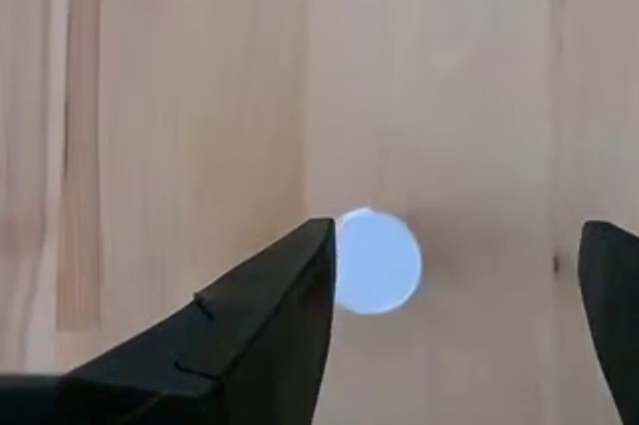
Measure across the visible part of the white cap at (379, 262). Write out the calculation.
Actual size: about 2.6 cm
Endpoints: (379, 211), (379, 312)
Apparent size = 312 - 211 = 101 px
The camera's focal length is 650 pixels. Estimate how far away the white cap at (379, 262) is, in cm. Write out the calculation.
Distance = focal length * actual size / apparent size = 650 * 2.6 / 101 = 16.7 cm
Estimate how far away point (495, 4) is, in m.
0.233
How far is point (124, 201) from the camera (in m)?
0.232
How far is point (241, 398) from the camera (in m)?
0.061
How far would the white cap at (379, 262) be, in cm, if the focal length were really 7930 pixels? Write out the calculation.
Distance = focal length * actual size / apparent size = 7930 * 2.6 / 101 = 204.1 cm
